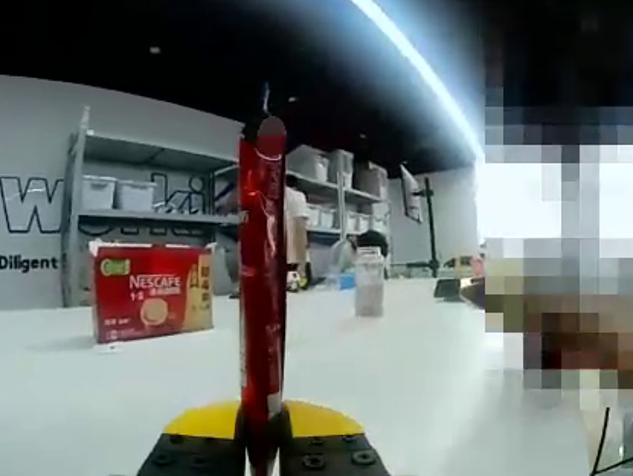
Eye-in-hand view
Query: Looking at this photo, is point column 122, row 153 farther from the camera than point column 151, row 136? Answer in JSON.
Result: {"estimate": false}
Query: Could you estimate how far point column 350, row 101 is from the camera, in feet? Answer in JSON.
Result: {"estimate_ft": 11.6}
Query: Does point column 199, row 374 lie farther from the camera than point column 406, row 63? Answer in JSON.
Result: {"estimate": false}
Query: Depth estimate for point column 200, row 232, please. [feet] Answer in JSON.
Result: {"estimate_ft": 10.0}
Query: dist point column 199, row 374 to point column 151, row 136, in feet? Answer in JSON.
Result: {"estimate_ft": 9.8}
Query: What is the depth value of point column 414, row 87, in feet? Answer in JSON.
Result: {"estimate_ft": 10.9}
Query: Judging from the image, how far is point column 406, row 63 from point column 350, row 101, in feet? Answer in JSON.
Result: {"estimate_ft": 2.9}
